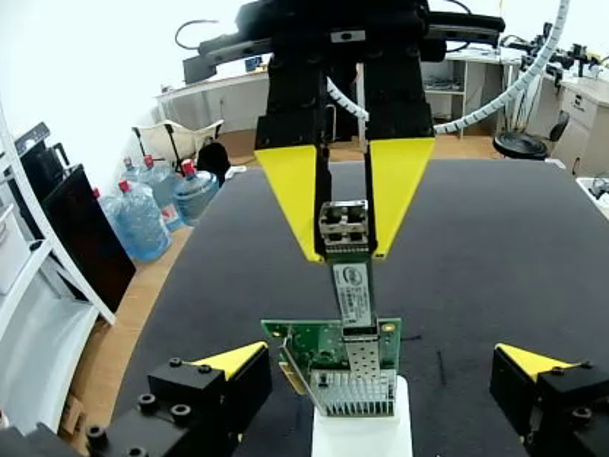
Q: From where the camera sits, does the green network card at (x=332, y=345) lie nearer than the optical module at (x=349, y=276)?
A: No.
